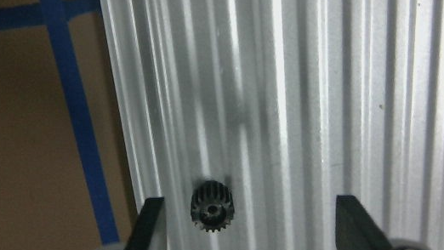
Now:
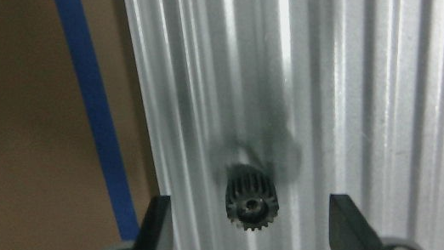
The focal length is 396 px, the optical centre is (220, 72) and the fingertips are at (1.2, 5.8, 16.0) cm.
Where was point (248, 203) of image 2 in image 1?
[209, 208]
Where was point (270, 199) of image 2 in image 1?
[227, 204]
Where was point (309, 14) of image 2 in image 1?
[255, 52]
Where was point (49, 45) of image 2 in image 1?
[44, 76]
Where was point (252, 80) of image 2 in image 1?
[211, 105]
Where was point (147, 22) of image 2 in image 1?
[125, 59]
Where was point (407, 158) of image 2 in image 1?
[340, 169]
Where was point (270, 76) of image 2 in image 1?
[226, 103]
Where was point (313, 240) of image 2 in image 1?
[266, 241]
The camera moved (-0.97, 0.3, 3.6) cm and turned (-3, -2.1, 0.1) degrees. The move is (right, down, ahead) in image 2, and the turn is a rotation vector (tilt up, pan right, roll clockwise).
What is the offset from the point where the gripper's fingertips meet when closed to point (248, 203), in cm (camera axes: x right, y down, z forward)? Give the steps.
Match in image 1: (209, 208)
Lens distortion: small
Without the rotation = (209, 208) rotated by (3, 2.1, -0.1) degrees = (224, 185)
Disparity in x = 224 − 248 = -24 px
Pixels from centre = 224 − 220 = 4 px
Depth = (focal length × move right − pixels from centre × move ahead) / disparity = (396 × (-0.97) − 4 × 3.6) / (-24) = (-384.12 − 14.4) / (-24) = -398.52 / (-24) = 16.6 cm
Right of the camera = (x − centre x) × depth / focal length = (248 − 220) × 16.6 / 396 = 1.2 cm
Down from the camera = (y − centre y) × depth / focal length = (203 − 72) × 16.6 / 396 = 5.5 cm
From the fingertips = (right, down, depth) − fingertips = (1.2, 5.5, 16.6) − (1.2, 5.8, 16.0) = (0.0, -0.3, 0.6) cm
Would closing now pinch that exact spot? maybe
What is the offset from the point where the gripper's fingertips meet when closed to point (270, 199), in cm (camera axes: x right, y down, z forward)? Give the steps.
Match in image 1: (227, 204)
Lens distortion: small
Without the rotation = (227, 204) rotated by (3, 2.1, -0.1) degrees = (242, 181)
Disparity in x = 242 − 270 = -28 px
Pixels from centre = 242 − 220 = 22 px
Depth = (focal length × move right − pixels from centre × move ahead) / disparity = (396 × (-0.97) − 22 × 3.6) / (-28) = (-384.12 − 79.2) / (-28) = -463.32 / (-28) = 16.5 cm
Right of the camera = (x − centre x) × depth / focal length = (270 − 220) × 16.5 / 396 = 2.1 cm
Down from the camera = (y − centre y) × depth / focal length = (199 − 72) × 16.5 / 396 = 5.3 cm
From the fingertips = (right, down, depth) − fingertips = (2.1, 5.3, 16.5) − (1.2, 5.8, 16.0) = (0.9, -0.5, 0.5) cm
Would closing now pinch that exact spot? maybe
